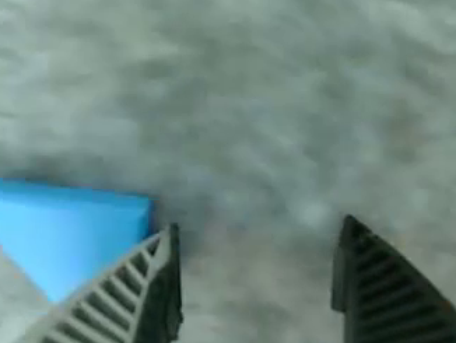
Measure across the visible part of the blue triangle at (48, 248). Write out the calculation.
Real size ≈ 2.1 cm
Opposite edges: (43, 293), (56, 184)
Apparent size = √((56 − 43)² + (293 − 184)²) = 110 px
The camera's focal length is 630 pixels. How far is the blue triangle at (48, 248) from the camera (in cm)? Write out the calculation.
Depth = focal length × real size ÷ apparent size = 630 × 2.1 ÷ 110 = 12.0 cm
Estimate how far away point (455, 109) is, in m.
0.116
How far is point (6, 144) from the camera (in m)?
0.116
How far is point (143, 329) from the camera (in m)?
0.098
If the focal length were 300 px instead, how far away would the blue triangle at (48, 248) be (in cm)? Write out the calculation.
Depth = focal length × real size ÷ apparent size = 300 × 2.1 ÷ 110 = 5.7 cm
